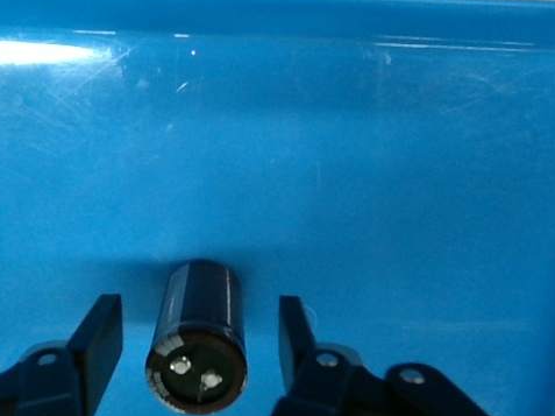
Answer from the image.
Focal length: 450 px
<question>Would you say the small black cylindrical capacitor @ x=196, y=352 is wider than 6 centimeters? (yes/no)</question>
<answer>No</answer>
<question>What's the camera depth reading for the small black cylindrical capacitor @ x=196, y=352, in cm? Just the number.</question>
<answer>12.9</answer>
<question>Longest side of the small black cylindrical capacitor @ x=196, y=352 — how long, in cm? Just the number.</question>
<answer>5.3</answer>
